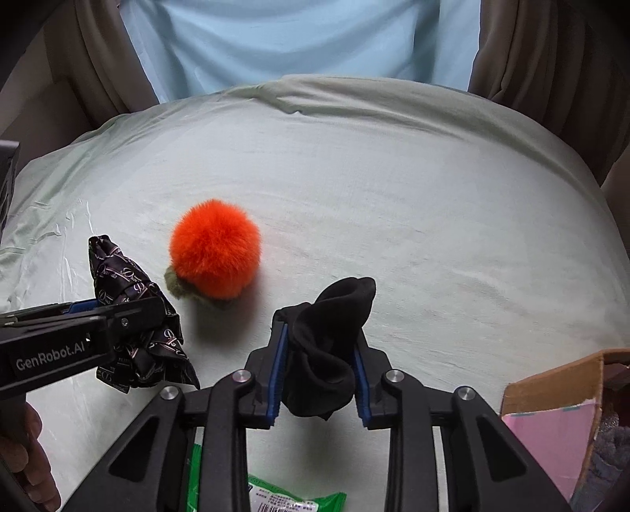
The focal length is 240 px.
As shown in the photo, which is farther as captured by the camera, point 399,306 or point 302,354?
point 399,306

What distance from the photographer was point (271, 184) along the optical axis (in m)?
0.259

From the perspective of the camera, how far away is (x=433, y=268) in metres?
0.192

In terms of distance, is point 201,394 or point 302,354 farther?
point 302,354

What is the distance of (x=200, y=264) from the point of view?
14.8cm

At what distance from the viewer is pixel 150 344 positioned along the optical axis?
0.119 metres

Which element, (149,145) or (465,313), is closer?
(465,313)

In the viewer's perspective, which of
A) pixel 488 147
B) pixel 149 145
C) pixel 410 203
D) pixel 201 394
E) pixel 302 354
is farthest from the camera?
pixel 149 145

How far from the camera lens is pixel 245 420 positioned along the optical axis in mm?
64

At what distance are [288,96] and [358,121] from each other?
0.516 feet

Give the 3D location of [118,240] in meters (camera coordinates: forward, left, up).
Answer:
(0.241, 0.261, 0.038)

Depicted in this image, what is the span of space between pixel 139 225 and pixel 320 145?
26.2 centimetres

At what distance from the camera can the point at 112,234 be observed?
9.77 inches

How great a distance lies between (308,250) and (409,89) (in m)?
0.369

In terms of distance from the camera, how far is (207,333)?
0.179 metres

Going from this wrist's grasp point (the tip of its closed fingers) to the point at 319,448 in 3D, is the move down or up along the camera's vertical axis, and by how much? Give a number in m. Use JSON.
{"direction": "down", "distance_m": 0.084}

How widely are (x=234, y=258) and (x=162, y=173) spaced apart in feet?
0.914

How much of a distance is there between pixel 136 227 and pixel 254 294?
0.207m

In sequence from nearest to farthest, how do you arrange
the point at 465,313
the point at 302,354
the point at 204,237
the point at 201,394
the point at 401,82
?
the point at 201,394, the point at 302,354, the point at 204,237, the point at 465,313, the point at 401,82

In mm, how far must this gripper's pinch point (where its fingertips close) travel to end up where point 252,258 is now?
76

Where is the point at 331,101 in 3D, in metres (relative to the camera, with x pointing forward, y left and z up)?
(0.343, -0.027, 0.288)

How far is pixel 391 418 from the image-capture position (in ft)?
0.208

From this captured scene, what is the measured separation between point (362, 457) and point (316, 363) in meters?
0.100

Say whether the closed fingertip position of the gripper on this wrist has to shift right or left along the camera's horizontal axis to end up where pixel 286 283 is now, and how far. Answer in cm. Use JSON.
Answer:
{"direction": "left", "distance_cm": 2.5}

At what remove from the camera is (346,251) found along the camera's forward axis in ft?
0.679

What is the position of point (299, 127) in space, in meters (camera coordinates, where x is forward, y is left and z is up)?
(0.326, 0.025, 0.219)

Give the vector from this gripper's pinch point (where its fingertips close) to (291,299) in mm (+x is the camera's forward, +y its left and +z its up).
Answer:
(60, 20, 13)
